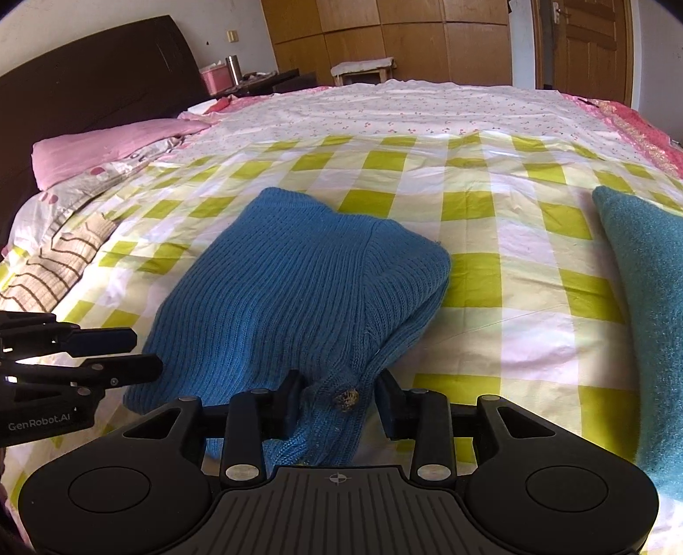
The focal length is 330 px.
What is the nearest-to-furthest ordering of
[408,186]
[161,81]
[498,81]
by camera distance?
[408,186], [161,81], [498,81]

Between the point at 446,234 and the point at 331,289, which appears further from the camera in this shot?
the point at 446,234

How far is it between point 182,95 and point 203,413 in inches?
67.12

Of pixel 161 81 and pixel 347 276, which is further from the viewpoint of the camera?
pixel 161 81

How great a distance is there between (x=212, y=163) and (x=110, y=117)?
33.47 inches

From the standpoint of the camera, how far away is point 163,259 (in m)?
0.358

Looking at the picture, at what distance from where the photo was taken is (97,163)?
0.749 meters

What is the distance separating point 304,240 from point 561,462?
194 millimetres

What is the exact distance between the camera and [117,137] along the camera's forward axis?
2.834 ft

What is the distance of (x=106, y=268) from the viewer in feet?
1.225

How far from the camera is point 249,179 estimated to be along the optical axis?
486mm

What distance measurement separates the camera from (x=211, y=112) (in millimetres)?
1188

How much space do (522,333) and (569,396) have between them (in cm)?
5.7

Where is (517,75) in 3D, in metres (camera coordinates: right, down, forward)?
(1.309, -1.543, 1.846)

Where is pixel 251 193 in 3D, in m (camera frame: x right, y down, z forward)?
(-0.125, -0.119, 0.438)

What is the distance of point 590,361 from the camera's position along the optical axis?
170mm

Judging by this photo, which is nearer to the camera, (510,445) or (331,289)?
(510,445)

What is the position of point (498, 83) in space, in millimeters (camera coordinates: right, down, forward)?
(1053, -1330, 1741)

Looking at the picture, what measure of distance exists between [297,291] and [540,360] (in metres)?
0.162

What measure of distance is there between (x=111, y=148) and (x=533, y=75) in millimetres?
2819

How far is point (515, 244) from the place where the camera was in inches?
10.29

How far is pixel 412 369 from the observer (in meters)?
0.203

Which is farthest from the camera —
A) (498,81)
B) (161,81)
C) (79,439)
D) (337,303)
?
(498,81)
